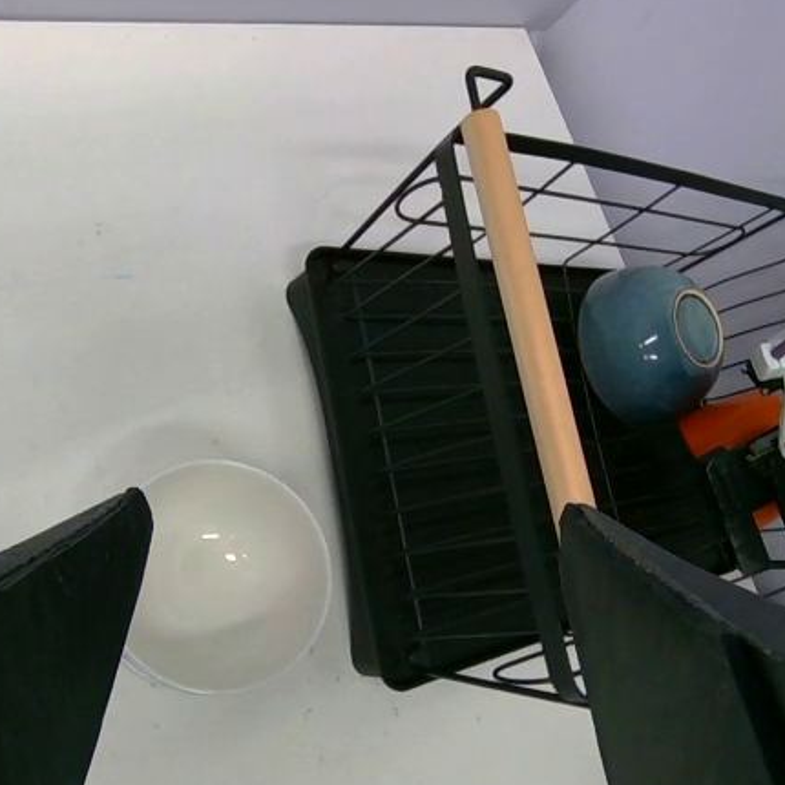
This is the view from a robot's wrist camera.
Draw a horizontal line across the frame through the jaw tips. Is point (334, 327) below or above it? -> Point (334, 327) appears above the jaw tips in the frame.
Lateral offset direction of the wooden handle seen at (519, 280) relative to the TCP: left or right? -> Right, that's it.
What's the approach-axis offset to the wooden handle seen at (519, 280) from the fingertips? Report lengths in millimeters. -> Roughly 169 mm.
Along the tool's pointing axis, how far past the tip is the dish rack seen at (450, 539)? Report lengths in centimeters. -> 18.4 cm forward.
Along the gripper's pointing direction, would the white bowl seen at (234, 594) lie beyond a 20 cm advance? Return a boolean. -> false
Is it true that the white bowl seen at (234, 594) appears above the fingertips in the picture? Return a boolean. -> False.
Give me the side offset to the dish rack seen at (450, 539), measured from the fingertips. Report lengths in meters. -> It's 0.053 m right.
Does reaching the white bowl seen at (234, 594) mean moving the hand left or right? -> I'm going with left.
